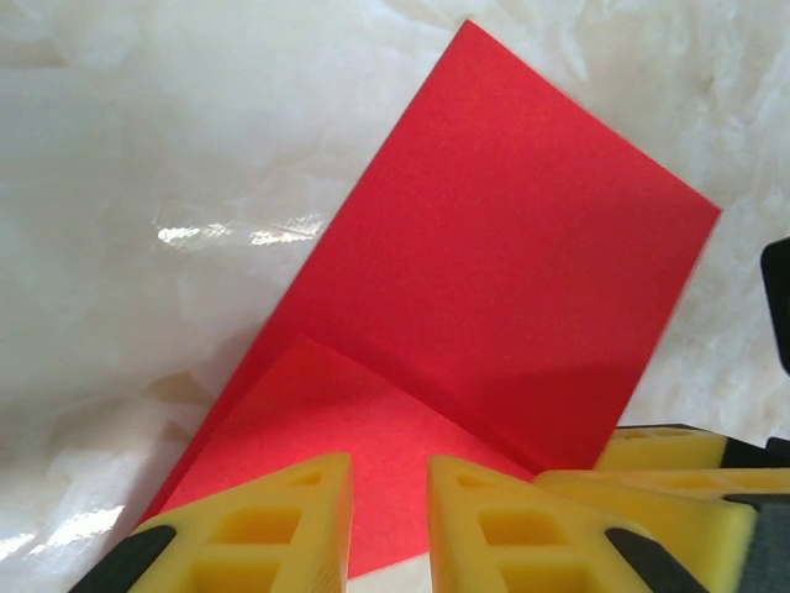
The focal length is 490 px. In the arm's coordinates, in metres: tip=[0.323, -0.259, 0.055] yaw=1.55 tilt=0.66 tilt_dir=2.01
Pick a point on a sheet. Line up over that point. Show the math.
Sheet: at (495, 272)
Spot straight below the gripper: (303, 410)
Error right in the image ≈ 0.064 m
Error up in the image ≈ 0.032 m
Image right, in the arm's axes = (cos(yaw), sin(yaw)) = (cos(1.55), sin(1.55)) = (0.021, 1.000)
Image up, in the arm's axes = (-sin(yaw), cos(yaw)) = (-1.000, 0.021)
Move = error right × image right + error up × image up = 0.064 × (0.021, 1.000) + 0.032 × (-1.000, 0.021) = (-0.031, 0.065) m
Target = tip + move = (0.323, -0.259) + (-0.031, 0.065) = (0.292, -0.194) m
Distance to move = √((-0.031)² + 0.065²) = 0.072 m
Lined up before moving (within 0.02 m)? 0.072 ≥ 0.02, so no
